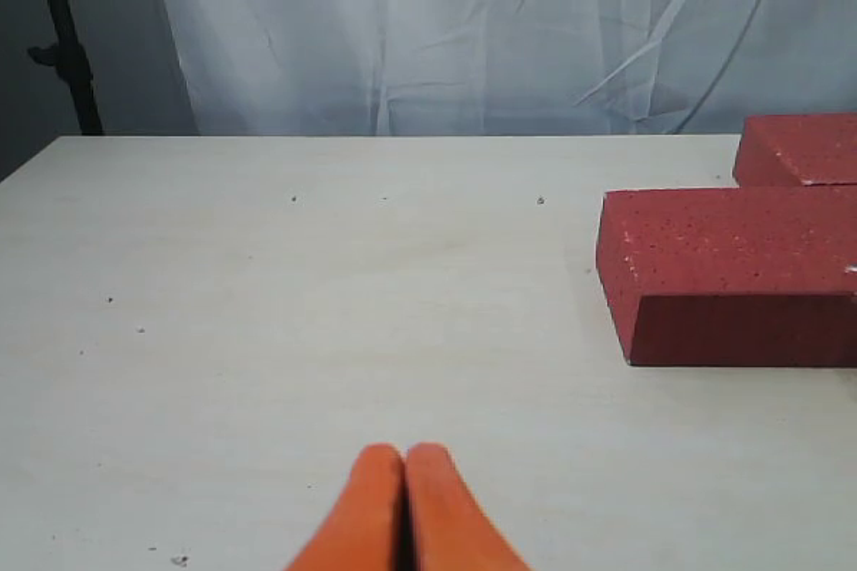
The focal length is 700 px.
> So is the end brick left of the fingers, or right of them?
right
> How far away along the pointing direction is the end brick from the gripper fingertips? Don't use digits.
twenty-six centimetres
